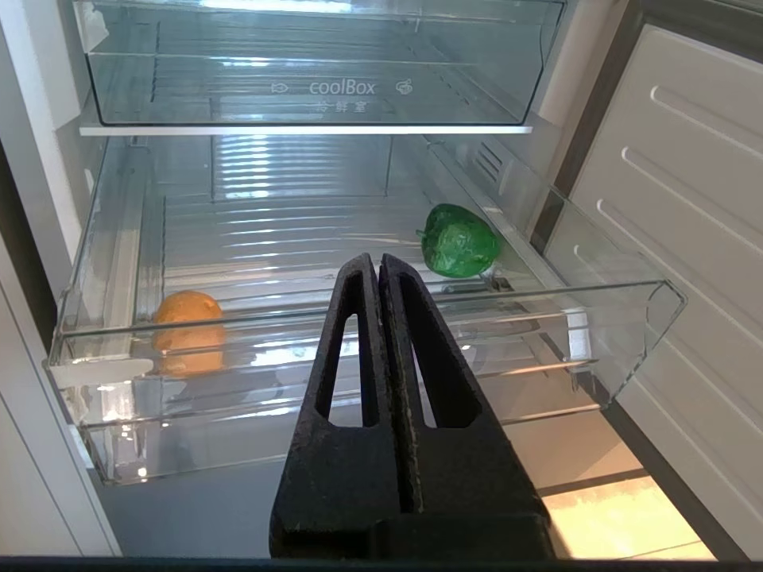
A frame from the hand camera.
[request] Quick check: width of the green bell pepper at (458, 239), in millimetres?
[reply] Probably around 88 millimetres.
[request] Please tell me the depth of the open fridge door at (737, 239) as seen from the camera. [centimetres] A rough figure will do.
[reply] Looks like 37 centimetres.
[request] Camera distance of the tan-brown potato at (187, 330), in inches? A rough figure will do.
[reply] Looks like 13 inches.
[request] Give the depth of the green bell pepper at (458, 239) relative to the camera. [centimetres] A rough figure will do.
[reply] It's about 55 centimetres away.
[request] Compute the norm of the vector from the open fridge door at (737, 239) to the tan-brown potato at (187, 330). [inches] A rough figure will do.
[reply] Just about 15 inches.
